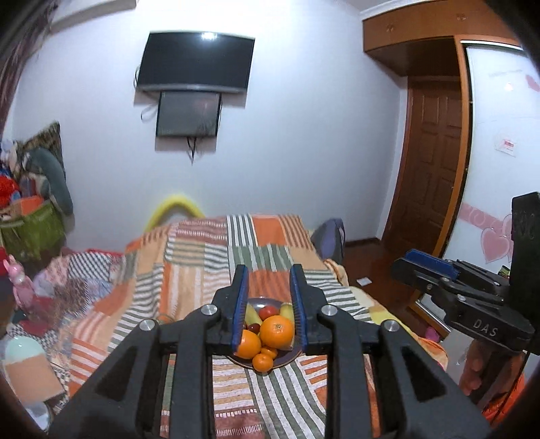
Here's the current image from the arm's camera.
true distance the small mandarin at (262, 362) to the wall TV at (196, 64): 146.0 centimeters.
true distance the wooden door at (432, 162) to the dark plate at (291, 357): 211.2 centimeters.
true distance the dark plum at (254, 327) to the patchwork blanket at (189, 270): 27.6 centimeters.
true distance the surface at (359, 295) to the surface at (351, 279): 115.1 centimeters.
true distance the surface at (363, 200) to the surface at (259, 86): 149.1 centimeters.
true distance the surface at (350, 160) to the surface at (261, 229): 134.3 centimeters.
